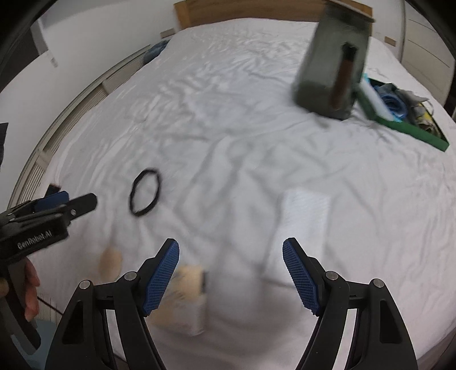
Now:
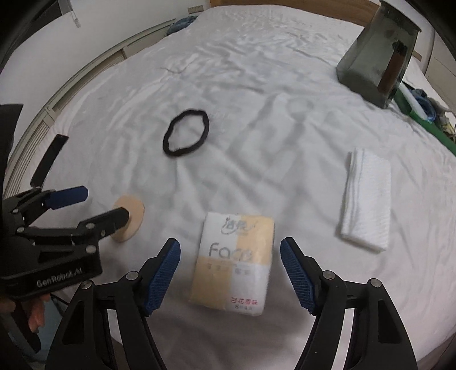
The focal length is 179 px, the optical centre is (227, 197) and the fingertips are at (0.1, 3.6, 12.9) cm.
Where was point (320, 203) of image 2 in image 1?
[245, 250]
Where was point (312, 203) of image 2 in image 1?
[237, 251]
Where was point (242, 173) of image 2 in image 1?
[184, 228]
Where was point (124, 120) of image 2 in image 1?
[101, 178]
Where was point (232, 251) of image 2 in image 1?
[172, 292]
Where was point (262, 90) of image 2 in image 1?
[207, 138]
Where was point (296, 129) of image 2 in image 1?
[231, 179]
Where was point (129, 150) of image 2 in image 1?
[106, 208]
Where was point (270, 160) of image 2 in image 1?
[206, 214]
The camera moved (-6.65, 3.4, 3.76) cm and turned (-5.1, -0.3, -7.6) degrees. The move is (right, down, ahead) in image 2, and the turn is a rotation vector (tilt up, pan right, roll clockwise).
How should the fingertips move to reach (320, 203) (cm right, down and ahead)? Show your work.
Same point in image 1: (245, 250)
Lens distortion: too large to triangulate
Depth by eye ≈ 13.7 cm
Right of the camera ≈ 7.9 cm
Down from the camera ≈ 0.6 cm
Offset = (right, down, depth) - fingertips = (7.9, 0.6, 13.7) - (0.1, 3.6, 12.9) = (7.8, -3.0, 0.8) cm
Between the fingers? no
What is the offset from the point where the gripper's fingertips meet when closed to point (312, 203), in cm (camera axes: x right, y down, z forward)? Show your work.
Same point in image 1: (237, 251)
Lens distortion: too large to triangulate
Depth by eye ≈ 14.0 cm
Right of the camera ≈ 7.2 cm
Down from the camera ≈ 0.5 cm
Offset = (right, down, depth) - fingertips = (7.2, 0.5, 14.0) - (0.1, 3.6, 12.9) = (7.1, -3.1, 1.1) cm
Between the fingers? no
